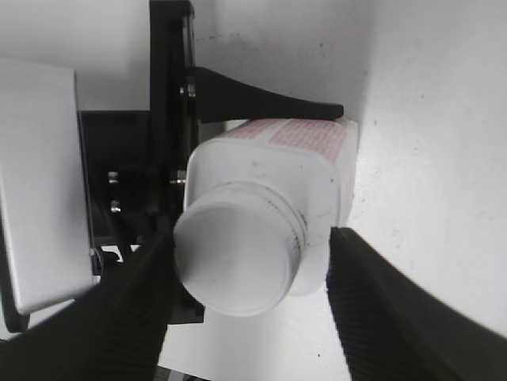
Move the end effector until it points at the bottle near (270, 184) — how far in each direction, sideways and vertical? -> Right by 0.01 m and up by 0.02 m.
